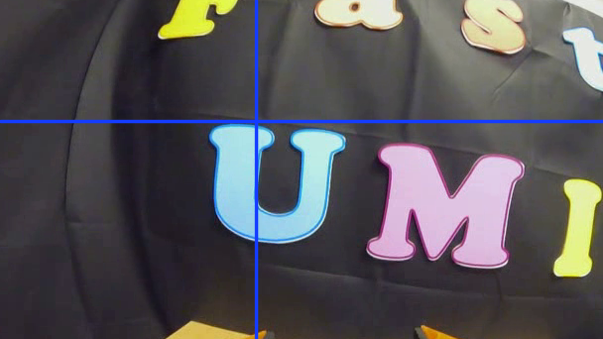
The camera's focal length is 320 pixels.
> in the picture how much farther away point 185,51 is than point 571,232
Looks like 8.2 inches.
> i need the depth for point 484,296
Depth: 26.0 inches.
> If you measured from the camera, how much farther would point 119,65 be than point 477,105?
Something like 7.0 inches.
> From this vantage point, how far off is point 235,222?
30.6 inches or so.
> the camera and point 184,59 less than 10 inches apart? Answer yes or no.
no
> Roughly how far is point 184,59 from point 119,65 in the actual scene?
roughly 10.4 inches
